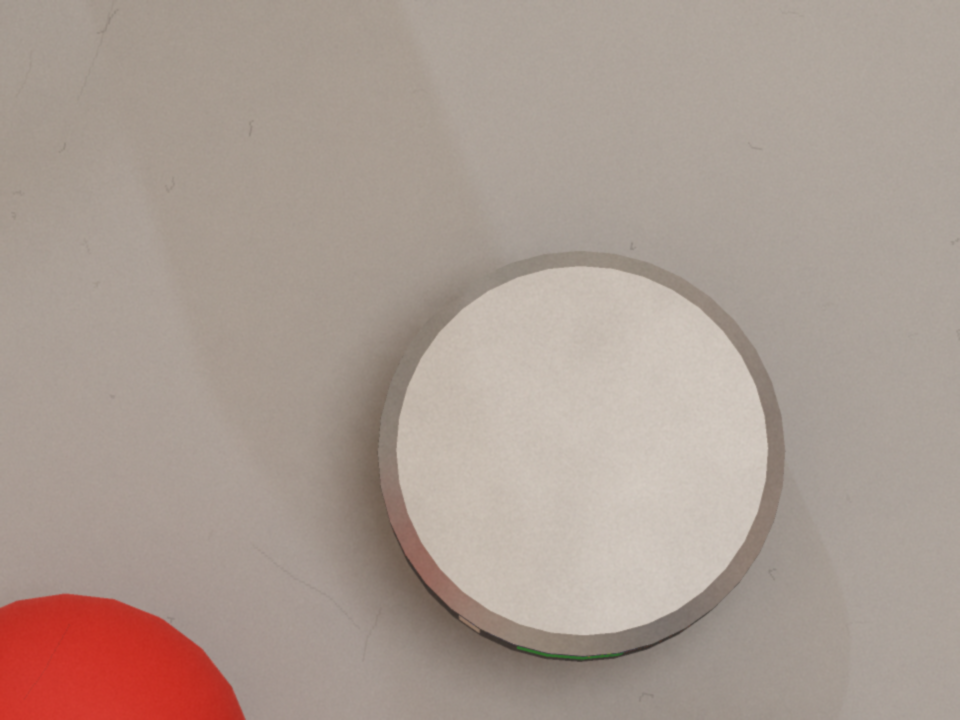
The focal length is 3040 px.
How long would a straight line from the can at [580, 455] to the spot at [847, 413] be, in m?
0.070 m
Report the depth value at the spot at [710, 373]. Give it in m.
It's roughly 0.632 m from the lens.
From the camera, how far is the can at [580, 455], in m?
About 0.629 m from the camera.
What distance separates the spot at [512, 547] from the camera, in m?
Estimated at 0.627 m.
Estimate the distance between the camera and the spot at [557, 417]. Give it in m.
The camera is 0.630 m from the spot at [557, 417].
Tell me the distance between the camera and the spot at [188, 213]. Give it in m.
The depth is 0.673 m.
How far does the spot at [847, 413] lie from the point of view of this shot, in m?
Its depth is about 0.666 m.
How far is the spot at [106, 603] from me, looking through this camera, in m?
Roughly 0.615 m from the viewpoint.
